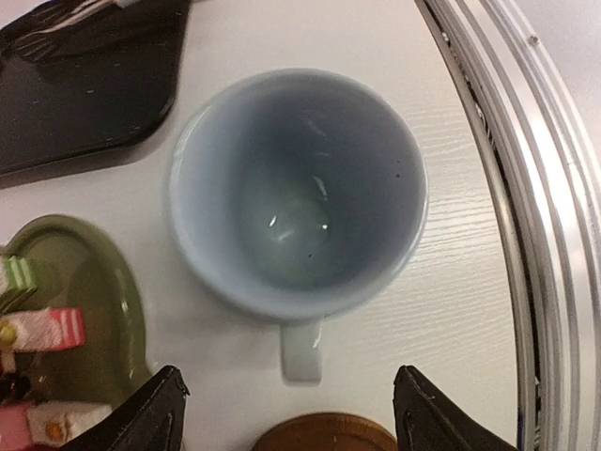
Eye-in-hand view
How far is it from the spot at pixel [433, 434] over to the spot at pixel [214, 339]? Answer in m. 0.154 m
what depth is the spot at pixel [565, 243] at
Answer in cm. 17.2 cm
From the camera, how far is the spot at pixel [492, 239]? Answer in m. 0.189 m
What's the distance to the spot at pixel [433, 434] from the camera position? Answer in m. 0.062 m
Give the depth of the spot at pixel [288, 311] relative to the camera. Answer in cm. 9.0 cm
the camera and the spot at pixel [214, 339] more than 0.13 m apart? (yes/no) yes
